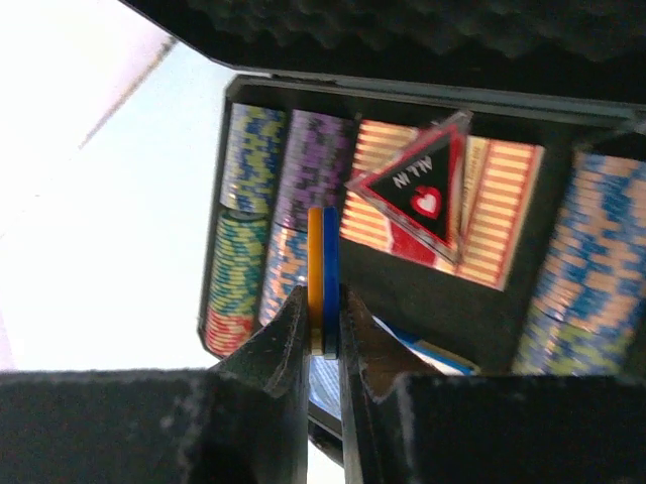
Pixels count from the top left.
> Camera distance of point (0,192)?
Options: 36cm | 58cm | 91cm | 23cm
58cm
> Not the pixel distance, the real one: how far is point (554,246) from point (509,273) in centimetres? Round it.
2cm
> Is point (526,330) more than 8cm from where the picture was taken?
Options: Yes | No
Yes
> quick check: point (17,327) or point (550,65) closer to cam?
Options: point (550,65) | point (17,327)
point (550,65)
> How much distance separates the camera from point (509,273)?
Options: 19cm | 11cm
19cm
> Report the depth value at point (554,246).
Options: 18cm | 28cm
18cm
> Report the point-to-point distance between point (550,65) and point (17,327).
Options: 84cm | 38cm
84cm
